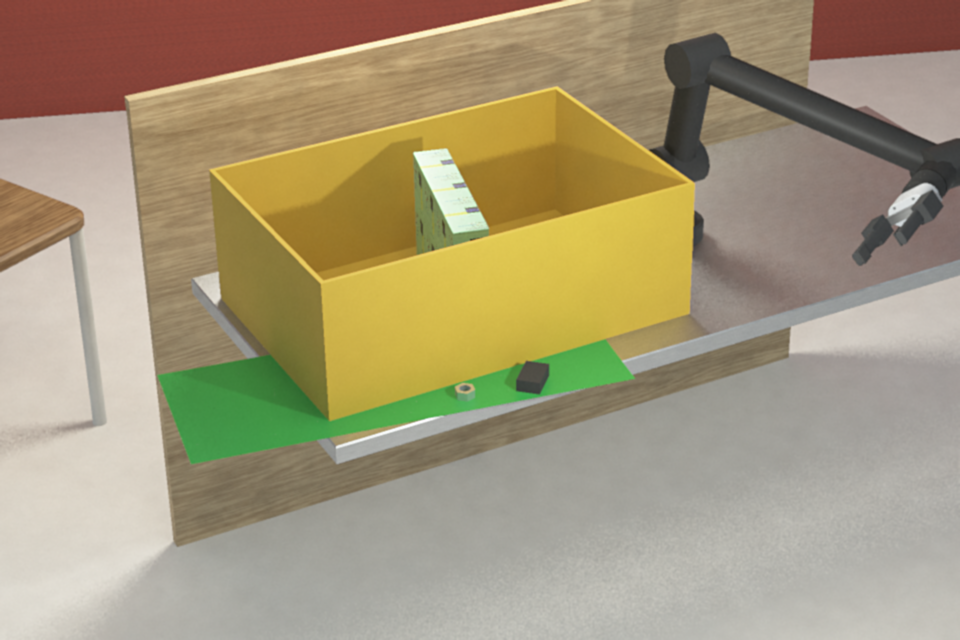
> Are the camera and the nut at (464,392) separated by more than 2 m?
Yes.
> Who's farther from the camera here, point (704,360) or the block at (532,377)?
point (704,360)
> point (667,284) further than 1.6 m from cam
Yes.
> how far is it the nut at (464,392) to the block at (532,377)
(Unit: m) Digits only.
0.10
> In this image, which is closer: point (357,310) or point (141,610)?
point (357,310)
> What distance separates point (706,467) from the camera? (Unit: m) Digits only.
3.96
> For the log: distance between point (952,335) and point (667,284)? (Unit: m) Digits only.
1.42
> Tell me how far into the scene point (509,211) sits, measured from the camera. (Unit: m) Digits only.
3.43
